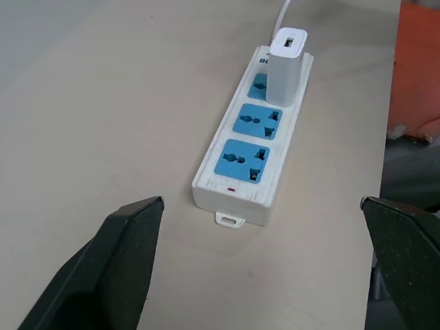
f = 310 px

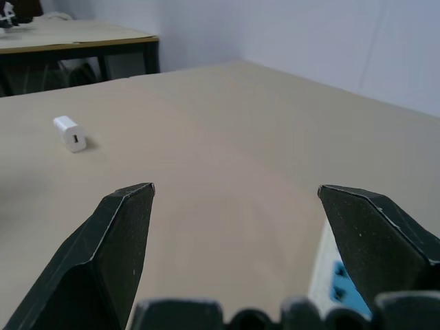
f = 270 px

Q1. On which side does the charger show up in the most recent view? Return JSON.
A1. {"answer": "left"}

